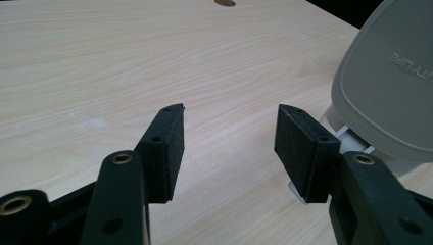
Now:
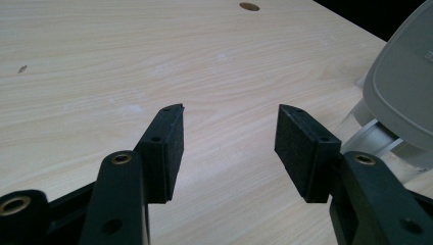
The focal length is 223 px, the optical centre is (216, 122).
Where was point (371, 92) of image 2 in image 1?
[339, 97]
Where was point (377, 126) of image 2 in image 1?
[348, 132]
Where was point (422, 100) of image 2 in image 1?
[391, 106]
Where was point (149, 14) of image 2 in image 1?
[116, 16]
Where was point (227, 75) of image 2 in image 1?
[199, 77]
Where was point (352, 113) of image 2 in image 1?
[325, 117]
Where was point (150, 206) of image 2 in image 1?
hidden
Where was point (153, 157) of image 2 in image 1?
on the gripper
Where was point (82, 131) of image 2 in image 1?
[36, 152]
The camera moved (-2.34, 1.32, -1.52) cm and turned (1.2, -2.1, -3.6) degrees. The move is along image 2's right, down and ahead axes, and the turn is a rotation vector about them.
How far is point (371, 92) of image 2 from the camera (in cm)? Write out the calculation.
In image 1: (339, 97)
Lens distortion: small
With the camera's turn undone = (339, 97) rotated by (-1.2, 2.1, 3.6) degrees = (351, 109)
Parallax in x = 351 - 371 = -20 px
Pixels from centre = 351 - 216 = 135 px
Depth = (focal length * move right - pixels from centre * move ahead) / parallax = (223 * (-2.34) - 135 * (-1.52)) / (-20) = (-521.82 - (-205.2)) / (-20) = -316.62 / (-20) = 15.8 cm
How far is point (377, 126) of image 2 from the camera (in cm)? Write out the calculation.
In image 1: (348, 132)
Lens distortion: small
With the camera's turn undone = (348, 132) rotated by (-1.2, 2.1, 3.6) degrees = (358, 146)
Parallax in y = 146 - 126 = 20 px
Pixels from centre = 146 - 122 = 24 px
Depth = (focal length * move down - pixels from centre * move ahead) / parallax = (223 * 1.32 - 24 * (-1.52)) / 20 = (294.36 - (-36.48)) / 20 = 330.84 / 20 = 16.5 cm
